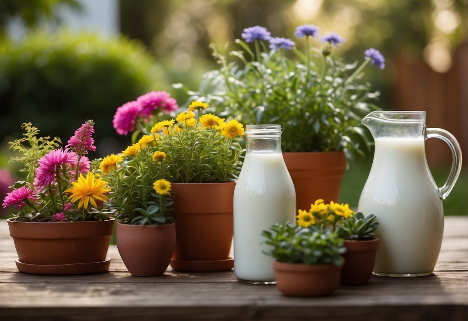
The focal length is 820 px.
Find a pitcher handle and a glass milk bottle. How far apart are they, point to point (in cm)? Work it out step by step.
Pitcher handle: pixel (454, 158), depth ~ 123.7 cm
Glass milk bottle: pixel (261, 202), depth ~ 116.3 cm
Offset across the image ~ 30.3 cm
Depth offset = 123.7 - 116.3 = 7.4 cm
Distance = sqrt(offset across the image**2 + depth offset**2) = sqrt(30.3**2 + 7.4**2) = 31.2 cm
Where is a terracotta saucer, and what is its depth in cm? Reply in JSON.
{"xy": [65, 268], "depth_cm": 122.5}
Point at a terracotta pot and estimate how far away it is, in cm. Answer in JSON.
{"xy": [61, 246], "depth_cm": 122.3}
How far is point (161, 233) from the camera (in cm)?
118.9
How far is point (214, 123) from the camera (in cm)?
123.3
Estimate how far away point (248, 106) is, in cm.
144.3
